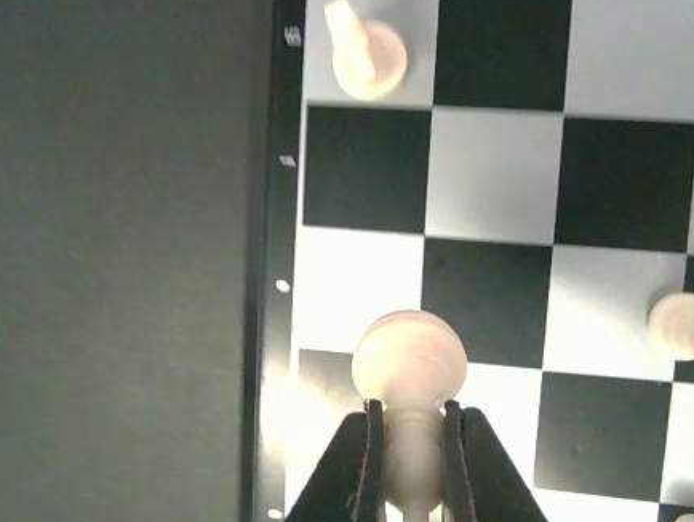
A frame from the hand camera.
Operator: Not the pixel distance, the real one: how far is pixel (211,337) from pixel (135,44)?
1: 0.087 m
2: 0.057 m
3: 0.025 m
4: 0.038 m
Robot: 1: 0.087 m
Operator: For pixel (357,26) and pixel (453,63), which is farther from the camera?
1: pixel (453,63)
2: pixel (357,26)
Robot: 1: pixel (453,63)
Operator: checking depth order, pixel (135,44) or pixel (560,21) nearer the camera?
1: pixel (135,44)
2: pixel (560,21)
Robot: 2: pixel (560,21)
Operator: Checking: how far is pixel (453,63) from pixel (357,26)?
1: 0.034 m
2: 0.017 m
Robot: 1: 0.034 m
Operator: what is distance of pixel (422,77) to the camera
1: 0.149 m
2: 0.460 m
3: 0.262 m
4: 0.085 m
Robot: 1: 0.149 m
Operator: Camera distance of pixel (79,500)?
1: 0.870 m
2: 0.206 m
3: 0.100 m
4: 0.423 m
Robot: 2: 0.206 m
Operator: the depth at pixel (211,337)?
1: 0.188 m
2: 0.283 m
Robot: 1: 0.188 m
